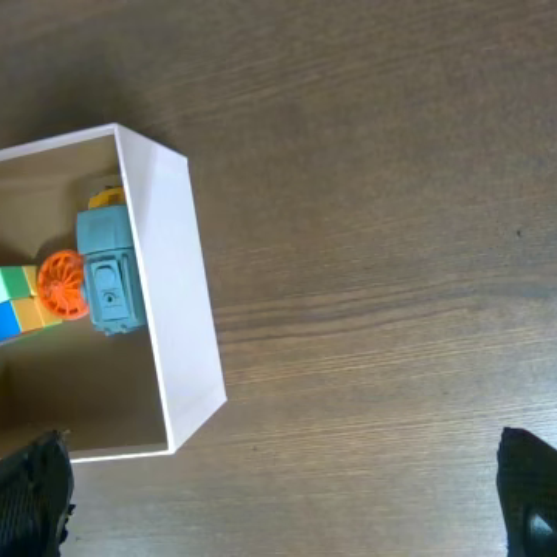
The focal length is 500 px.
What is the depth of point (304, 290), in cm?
36.3
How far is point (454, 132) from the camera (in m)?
0.337
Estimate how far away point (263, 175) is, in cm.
36.5
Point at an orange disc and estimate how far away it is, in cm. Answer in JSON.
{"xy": [61, 273], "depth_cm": 36.8}
